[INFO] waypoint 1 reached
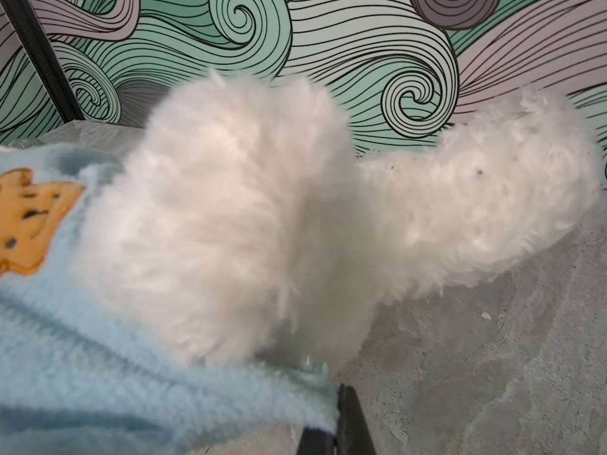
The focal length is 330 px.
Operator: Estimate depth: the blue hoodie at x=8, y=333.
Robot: 8.3 centimeters
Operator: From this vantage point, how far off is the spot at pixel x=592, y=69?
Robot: 38.8 centimeters
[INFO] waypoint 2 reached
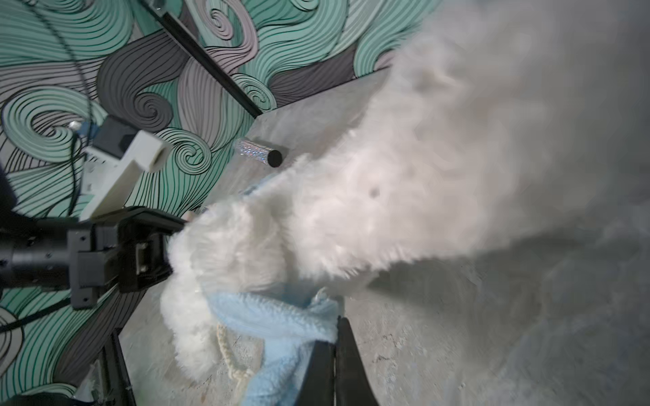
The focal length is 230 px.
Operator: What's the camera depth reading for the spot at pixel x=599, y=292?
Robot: 16.1 centimeters
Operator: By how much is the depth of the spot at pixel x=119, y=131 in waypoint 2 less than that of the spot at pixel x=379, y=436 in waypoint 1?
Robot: 4.2 centimeters
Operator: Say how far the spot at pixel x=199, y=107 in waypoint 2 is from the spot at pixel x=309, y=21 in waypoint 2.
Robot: 44.9 centimeters
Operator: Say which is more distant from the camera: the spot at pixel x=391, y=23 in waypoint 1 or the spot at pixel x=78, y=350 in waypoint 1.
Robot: the spot at pixel x=391, y=23 in waypoint 1
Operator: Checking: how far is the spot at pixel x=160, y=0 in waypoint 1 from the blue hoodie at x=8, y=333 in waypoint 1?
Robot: 63.1 centimeters
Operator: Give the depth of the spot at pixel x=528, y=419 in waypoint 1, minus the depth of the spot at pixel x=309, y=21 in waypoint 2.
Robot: -28.3 centimeters
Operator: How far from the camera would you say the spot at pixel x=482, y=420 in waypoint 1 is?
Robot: 23.8 centimeters
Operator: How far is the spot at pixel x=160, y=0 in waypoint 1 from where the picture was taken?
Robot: 55.9 centimeters
